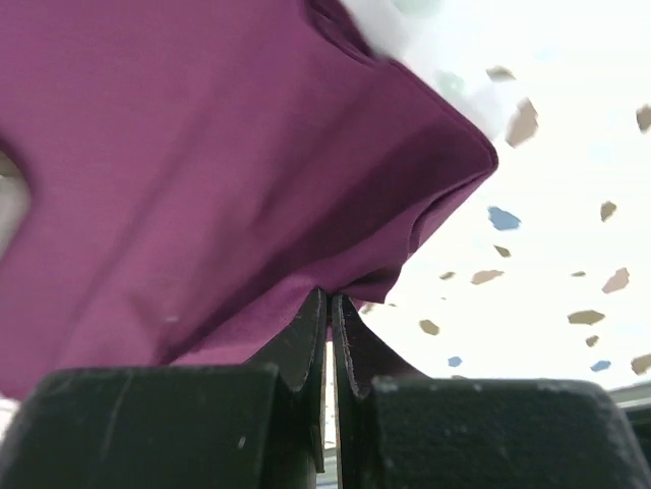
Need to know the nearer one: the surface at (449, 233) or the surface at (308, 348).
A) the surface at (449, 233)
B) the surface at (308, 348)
B) the surface at (308, 348)
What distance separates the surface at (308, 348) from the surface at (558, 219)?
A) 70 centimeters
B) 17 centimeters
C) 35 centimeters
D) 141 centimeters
B) 17 centimeters
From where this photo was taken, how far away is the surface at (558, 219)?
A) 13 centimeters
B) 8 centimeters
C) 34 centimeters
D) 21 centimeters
D) 21 centimeters
